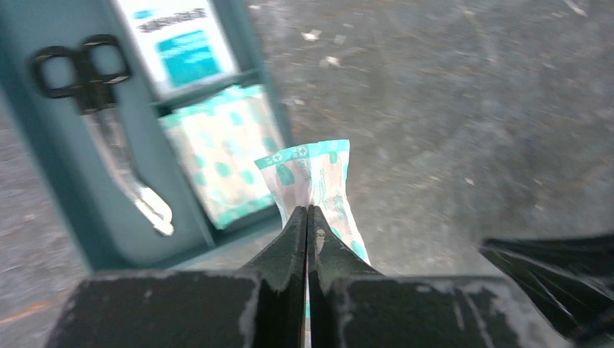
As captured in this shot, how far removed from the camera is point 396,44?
0.254m

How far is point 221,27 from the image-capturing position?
22.7cm

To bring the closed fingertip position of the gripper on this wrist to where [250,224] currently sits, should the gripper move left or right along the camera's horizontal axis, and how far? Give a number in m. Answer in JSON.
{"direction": "left", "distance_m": 0.046}

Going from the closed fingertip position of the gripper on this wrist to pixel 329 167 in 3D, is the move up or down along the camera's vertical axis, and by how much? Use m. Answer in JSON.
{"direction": "up", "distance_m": 0.022}

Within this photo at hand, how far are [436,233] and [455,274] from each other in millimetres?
44

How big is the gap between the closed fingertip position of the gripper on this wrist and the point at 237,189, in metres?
0.100

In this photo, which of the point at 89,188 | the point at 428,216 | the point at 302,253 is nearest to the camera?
the point at 302,253

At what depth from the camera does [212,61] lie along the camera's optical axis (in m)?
0.219

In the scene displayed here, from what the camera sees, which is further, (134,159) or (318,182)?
(134,159)

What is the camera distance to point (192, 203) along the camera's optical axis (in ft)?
0.733

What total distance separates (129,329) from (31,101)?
0.250 meters

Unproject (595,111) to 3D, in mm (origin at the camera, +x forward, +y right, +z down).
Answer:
(295, 270, -61)

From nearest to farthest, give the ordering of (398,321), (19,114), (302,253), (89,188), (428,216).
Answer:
(398,321) < (302,253) < (19,114) < (89,188) < (428,216)

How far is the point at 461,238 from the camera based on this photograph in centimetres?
27.9

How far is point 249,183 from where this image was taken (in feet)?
0.770

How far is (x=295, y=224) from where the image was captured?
11.7cm

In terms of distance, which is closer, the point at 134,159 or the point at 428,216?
the point at 134,159

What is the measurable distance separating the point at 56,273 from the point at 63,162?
3.17 inches

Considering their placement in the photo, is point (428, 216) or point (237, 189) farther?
point (428, 216)

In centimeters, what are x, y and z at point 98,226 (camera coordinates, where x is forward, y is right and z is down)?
(22.2, -15.3, 3.7)

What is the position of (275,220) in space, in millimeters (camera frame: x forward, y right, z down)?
(239, -28, 34)

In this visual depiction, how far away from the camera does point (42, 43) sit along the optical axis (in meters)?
0.207

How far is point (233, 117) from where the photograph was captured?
0.746ft

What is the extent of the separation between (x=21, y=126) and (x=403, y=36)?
27.3 centimetres

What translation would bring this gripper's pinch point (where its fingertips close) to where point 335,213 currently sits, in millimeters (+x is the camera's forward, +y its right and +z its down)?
(10, 14, 1)

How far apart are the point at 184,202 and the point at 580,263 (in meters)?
0.265

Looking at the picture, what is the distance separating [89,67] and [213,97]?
8.3 centimetres
